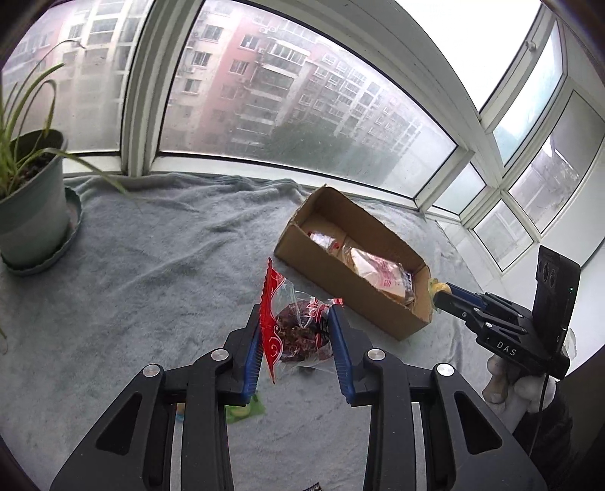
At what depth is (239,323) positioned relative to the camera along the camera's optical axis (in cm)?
23.6

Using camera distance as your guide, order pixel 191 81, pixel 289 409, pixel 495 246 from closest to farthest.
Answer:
1. pixel 289 409
2. pixel 191 81
3. pixel 495 246

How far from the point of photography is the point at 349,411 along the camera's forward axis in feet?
0.714

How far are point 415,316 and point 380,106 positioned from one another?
42.8 cm

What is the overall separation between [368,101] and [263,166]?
0.859 feet

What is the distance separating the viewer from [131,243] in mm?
229

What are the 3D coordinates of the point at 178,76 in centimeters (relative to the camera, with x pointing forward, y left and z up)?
(23.5, 17.5, 25.6)

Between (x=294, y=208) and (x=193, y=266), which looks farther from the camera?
(x=294, y=208)

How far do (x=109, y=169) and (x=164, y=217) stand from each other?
0.141 metres

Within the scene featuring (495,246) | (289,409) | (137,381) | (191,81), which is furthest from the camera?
(495,246)

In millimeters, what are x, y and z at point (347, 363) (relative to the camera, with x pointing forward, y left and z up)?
(70, -16, -37)

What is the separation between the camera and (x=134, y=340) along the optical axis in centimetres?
17.0

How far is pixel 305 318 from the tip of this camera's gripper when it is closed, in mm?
32

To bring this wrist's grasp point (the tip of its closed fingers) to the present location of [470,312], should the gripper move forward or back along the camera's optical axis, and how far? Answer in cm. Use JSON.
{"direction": "forward", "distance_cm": 3.2}

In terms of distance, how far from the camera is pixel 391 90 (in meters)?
0.383

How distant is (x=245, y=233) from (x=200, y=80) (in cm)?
25.2

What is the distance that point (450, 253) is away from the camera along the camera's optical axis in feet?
2.315

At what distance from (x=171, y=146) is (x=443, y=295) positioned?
44.0 centimetres

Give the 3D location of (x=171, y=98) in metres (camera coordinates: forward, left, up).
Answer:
(0.258, 0.191, 0.232)

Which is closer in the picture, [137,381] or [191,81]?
[137,381]

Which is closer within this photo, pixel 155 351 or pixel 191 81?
pixel 155 351

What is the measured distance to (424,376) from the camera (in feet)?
0.203

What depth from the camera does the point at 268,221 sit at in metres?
0.366

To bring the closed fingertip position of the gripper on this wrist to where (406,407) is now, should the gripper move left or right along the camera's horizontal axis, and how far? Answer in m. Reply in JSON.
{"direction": "right", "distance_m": 0.030}

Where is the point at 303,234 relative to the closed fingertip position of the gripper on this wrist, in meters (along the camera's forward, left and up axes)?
(0.151, -0.007, 0.055)

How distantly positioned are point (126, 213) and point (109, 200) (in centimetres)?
4.2

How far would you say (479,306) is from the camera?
0.163m
